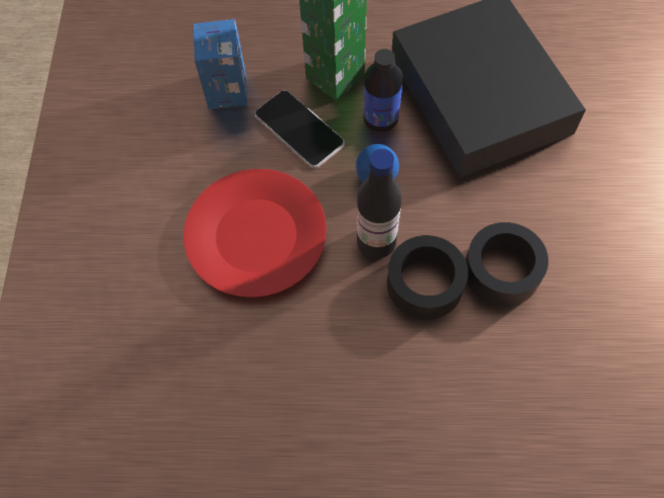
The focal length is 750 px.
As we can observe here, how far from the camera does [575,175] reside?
1180 mm

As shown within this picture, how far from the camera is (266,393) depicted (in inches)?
41.04

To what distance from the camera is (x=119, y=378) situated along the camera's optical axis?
105.6cm

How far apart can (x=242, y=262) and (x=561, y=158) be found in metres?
0.526

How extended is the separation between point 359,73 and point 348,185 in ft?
0.669

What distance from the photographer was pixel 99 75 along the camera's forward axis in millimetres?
1287

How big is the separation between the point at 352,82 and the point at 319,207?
0.801ft

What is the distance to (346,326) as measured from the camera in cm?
108.2

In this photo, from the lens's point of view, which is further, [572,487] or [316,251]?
[316,251]

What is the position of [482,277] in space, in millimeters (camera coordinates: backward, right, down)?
(-1058, 211, 39)

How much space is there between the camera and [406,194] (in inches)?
46.17

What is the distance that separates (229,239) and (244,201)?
69 millimetres

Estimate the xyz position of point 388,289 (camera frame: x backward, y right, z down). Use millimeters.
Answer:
(-1088, 82, 58)

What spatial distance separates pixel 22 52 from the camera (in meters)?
2.311

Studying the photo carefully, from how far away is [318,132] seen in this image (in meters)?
1.216

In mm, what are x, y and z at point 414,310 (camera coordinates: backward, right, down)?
(-1061, 116, 87)

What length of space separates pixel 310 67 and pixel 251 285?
38.4 centimetres

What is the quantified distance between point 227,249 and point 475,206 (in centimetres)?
38.5

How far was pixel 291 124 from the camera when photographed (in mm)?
1224
